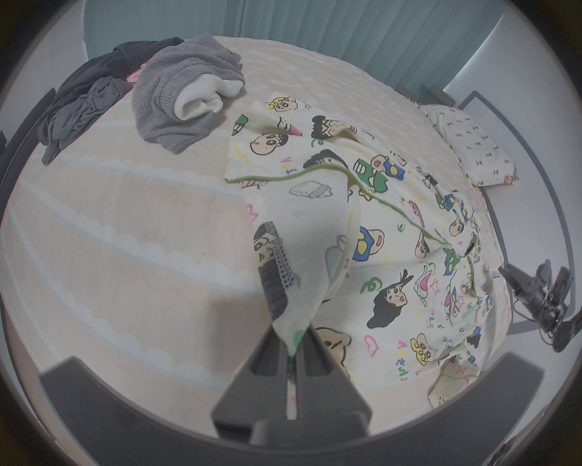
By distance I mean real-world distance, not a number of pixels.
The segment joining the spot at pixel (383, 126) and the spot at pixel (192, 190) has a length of 40.5 centimeters.
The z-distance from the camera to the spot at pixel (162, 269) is 9.8 centimeters.
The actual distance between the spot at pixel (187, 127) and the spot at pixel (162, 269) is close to 15.3 centimeters.
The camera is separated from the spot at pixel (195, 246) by 11.2 centimeters.
